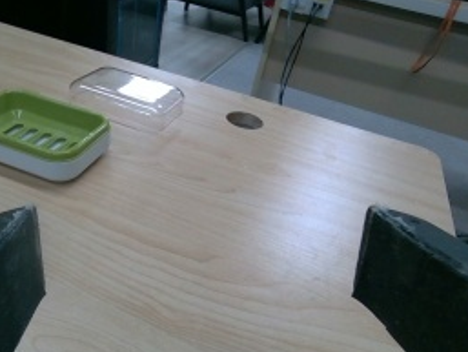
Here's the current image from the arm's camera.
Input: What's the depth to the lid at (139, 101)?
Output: 45.9 centimeters from the camera.
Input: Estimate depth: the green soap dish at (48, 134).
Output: The camera is 40.9 centimeters from the green soap dish at (48, 134).
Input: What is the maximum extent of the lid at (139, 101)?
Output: Around 13.6 centimeters long.
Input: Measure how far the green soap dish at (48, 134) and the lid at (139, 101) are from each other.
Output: Roughly 11.3 centimeters.
